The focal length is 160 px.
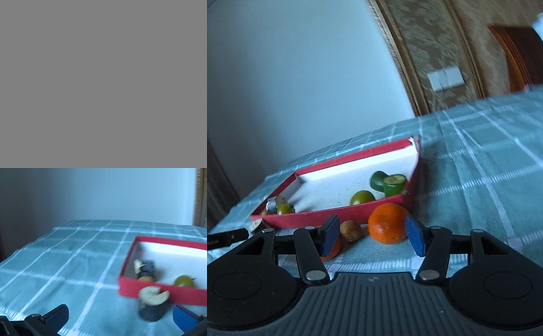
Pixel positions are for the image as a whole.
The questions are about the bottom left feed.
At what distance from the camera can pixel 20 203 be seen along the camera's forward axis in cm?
85.7

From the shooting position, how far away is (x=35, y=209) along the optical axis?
2.880 feet

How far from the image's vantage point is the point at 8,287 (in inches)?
10.27

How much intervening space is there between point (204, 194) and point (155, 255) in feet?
2.27

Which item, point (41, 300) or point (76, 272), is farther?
point (76, 272)

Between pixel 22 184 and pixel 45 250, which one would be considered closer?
pixel 45 250

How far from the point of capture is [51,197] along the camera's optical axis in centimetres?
85.7

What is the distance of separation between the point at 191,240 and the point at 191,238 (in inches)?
0.75

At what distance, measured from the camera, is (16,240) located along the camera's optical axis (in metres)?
0.94

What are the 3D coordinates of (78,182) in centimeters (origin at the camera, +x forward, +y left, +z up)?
(82.6, 14.7, 39.2)

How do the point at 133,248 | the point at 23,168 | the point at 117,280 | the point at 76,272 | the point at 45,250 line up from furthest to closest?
the point at 23,168, the point at 45,250, the point at 133,248, the point at 76,272, the point at 117,280

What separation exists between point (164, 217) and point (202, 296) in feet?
2.58

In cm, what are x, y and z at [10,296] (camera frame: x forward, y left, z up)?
(23.6, 16.7, -7.2)

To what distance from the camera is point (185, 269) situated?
0.28 meters

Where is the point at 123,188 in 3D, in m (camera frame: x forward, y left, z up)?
(0.832, -0.105, 0.359)

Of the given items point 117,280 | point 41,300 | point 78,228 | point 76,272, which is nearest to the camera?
point 41,300

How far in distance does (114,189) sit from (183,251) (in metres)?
0.61

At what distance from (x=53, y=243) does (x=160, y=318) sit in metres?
0.38

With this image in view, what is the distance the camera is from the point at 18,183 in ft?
2.66

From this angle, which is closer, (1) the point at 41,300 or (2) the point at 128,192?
(1) the point at 41,300

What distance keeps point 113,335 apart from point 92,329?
27mm

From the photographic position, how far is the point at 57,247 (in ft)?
1.40

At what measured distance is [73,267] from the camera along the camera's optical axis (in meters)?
0.32
